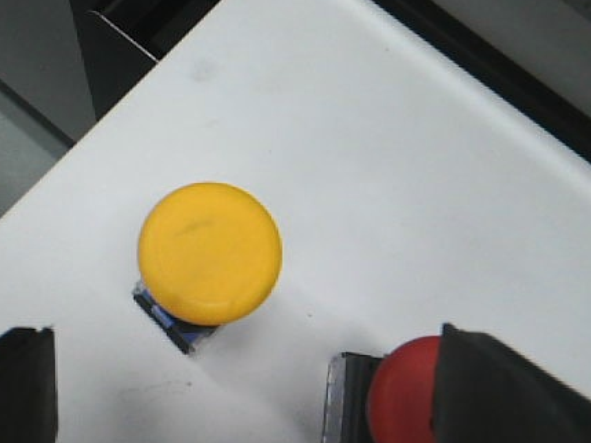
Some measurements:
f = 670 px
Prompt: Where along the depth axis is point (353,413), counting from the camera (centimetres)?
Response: 20.6 centimetres from the camera.

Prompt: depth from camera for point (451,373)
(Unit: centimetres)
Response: I'd say 11.3 centimetres.

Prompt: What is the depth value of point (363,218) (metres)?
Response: Roughly 0.261 metres.

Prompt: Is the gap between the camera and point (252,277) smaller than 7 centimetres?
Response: no

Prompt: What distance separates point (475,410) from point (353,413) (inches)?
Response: Around 4.2 inches.

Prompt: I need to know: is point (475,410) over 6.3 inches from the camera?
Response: no

